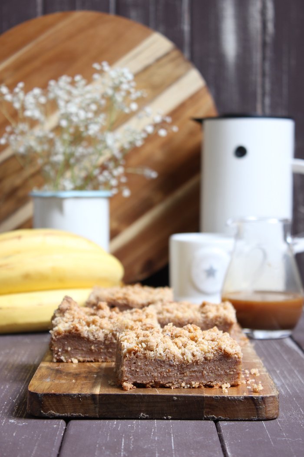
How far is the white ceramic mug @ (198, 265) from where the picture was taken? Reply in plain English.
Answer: The white ceramic mug @ (198, 265) lies at roughly 85.8 cm from the camera.
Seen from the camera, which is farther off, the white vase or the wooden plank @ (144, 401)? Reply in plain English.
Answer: Measured from the camera, the farther of the white vase and the wooden plank @ (144, 401) is the white vase.
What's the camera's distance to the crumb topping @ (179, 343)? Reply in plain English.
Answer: From the viewpoint of this photo, the crumb topping @ (179, 343) is 61.5 cm away.
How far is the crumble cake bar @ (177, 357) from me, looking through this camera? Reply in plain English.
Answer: The scene depth at the crumble cake bar @ (177, 357) is 60.7 cm.
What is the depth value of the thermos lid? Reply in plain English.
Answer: The distance between the lens and the thermos lid is 91.2 cm.
